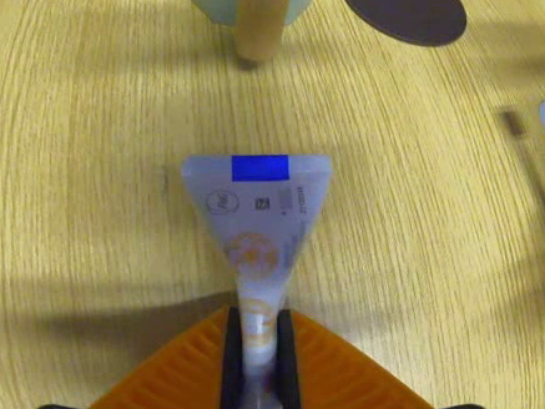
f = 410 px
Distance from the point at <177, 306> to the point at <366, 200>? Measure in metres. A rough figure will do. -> 0.11 metres
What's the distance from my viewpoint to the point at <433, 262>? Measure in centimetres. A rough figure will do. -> 19 centimetres
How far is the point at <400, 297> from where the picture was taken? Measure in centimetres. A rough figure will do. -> 18 centimetres
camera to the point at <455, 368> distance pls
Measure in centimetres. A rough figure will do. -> 18 centimetres
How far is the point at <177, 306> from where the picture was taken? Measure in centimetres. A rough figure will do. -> 17 centimetres
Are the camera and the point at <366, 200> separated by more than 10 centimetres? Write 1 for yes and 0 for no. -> 1
